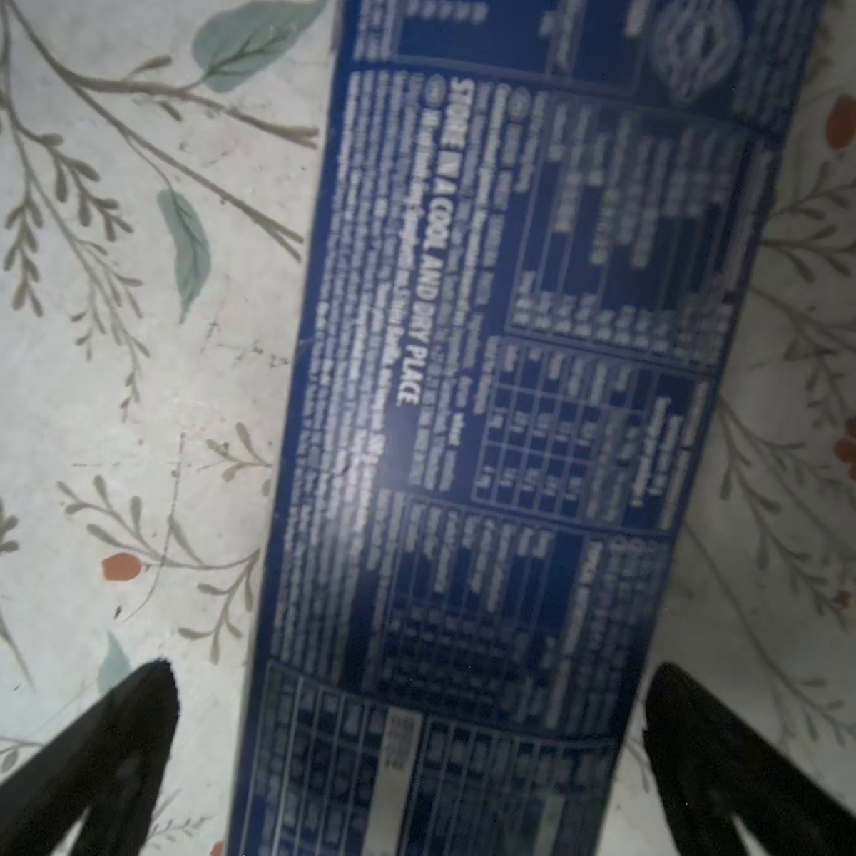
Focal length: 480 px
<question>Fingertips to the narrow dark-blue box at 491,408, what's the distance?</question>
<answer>58 millimeters.</answer>
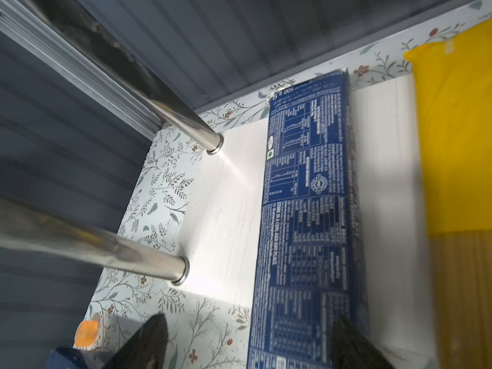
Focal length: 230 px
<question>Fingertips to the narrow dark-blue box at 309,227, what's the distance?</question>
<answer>82 millimeters.</answer>
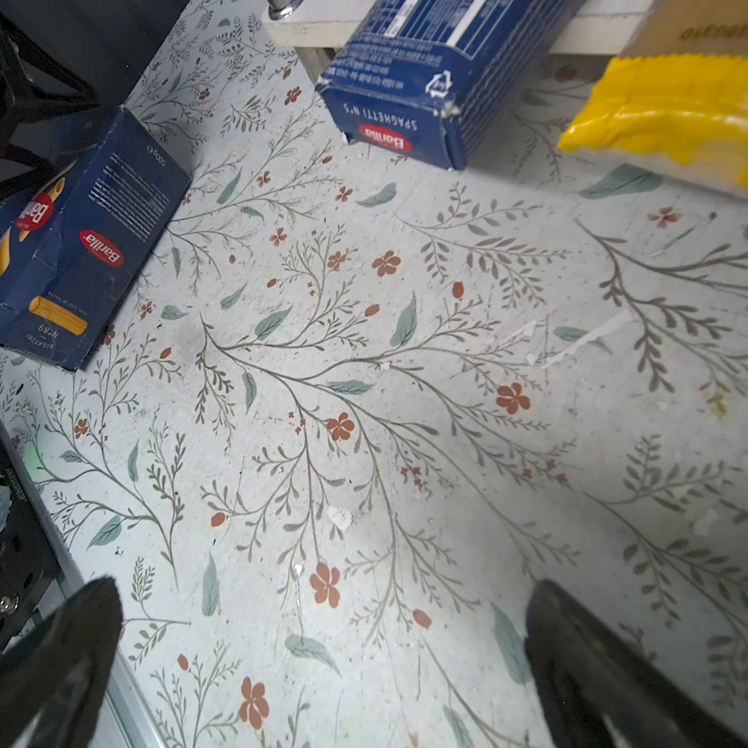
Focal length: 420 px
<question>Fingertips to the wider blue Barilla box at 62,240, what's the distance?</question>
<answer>323 millimeters.</answer>
